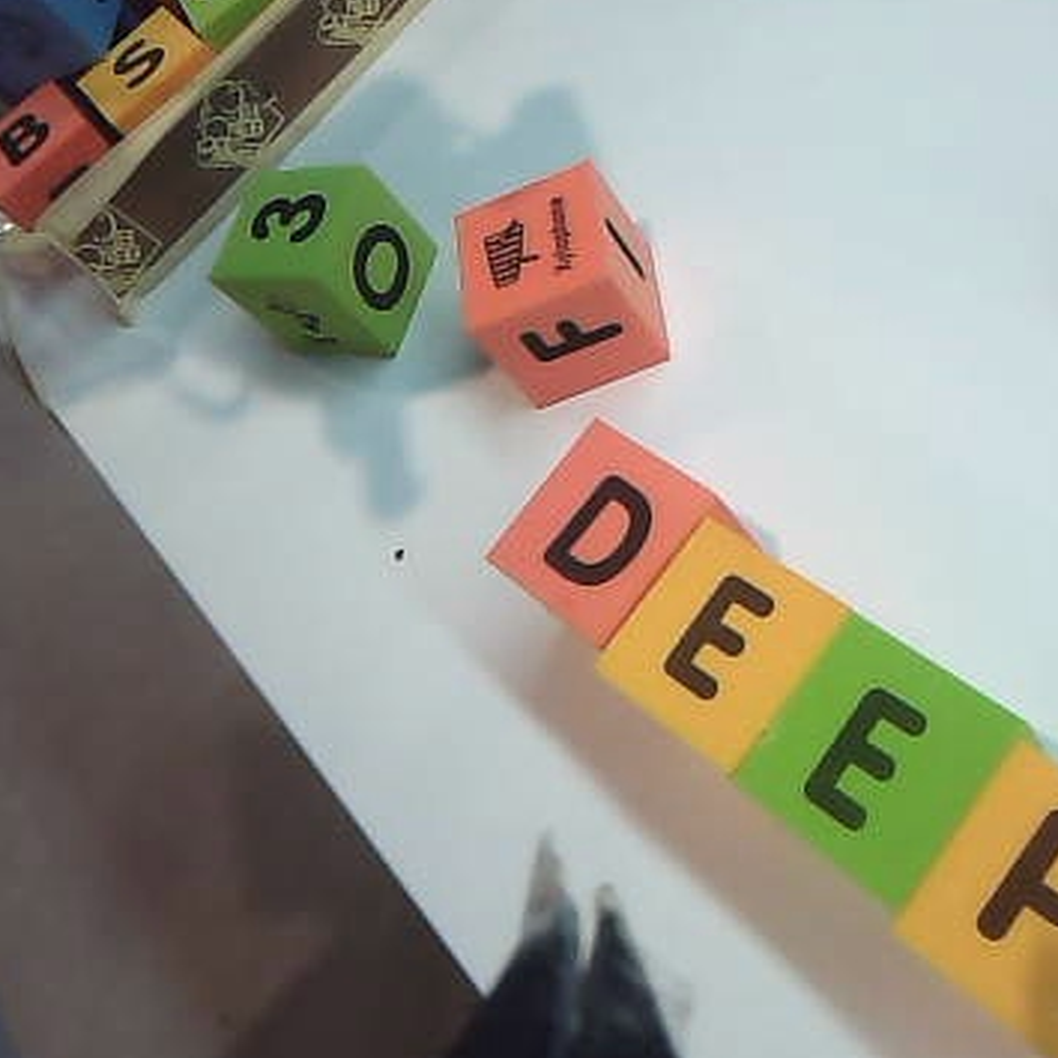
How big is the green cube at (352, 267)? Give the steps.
Physical span ≈ 7.0 cm
Opposite edges: (237, 218), (418, 295)
Apparent span = sqrt((418 - 237)^2 + (295 - 218)^2) = 197 px
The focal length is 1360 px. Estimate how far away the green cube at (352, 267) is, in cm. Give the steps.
Distance from the camera = focal length * physical span / apparent span = 1360 * 7.0 / 197 = 48.3 cm
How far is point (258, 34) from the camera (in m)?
0.563
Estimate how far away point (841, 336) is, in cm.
43.4
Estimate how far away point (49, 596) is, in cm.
158.8
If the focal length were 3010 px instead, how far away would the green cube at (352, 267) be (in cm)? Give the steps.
Distance from the camera = focal length * physical span / apparent span = 3010 * 7.0 / 197 = 107.0 cm
